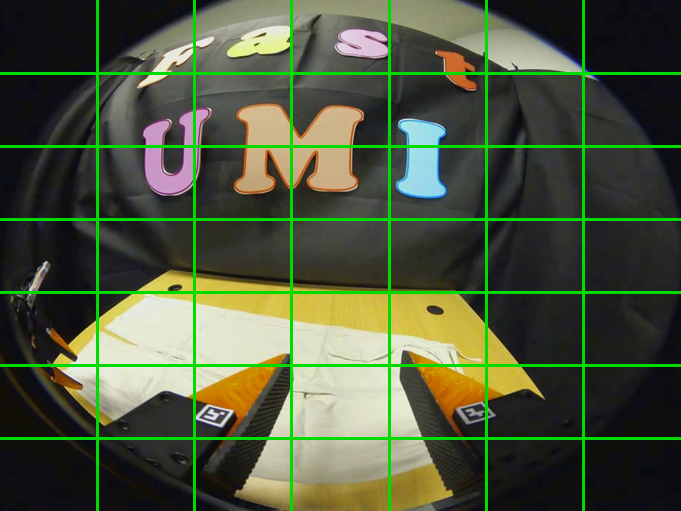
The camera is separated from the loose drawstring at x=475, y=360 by 37.1cm.
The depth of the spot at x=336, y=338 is 44.9cm.
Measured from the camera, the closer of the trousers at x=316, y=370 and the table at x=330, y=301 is the trousers.
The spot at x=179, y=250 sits 60.5cm from the camera.
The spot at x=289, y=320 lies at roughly 49.4cm from the camera.
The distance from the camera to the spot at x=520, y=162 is 55.4cm.
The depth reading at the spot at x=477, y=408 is 6.0cm.
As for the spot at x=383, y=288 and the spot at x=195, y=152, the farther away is the spot at x=383, y=288.
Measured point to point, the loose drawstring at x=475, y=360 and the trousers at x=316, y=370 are 33.0cm apart.
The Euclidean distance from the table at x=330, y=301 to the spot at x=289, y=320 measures 14.1cm.
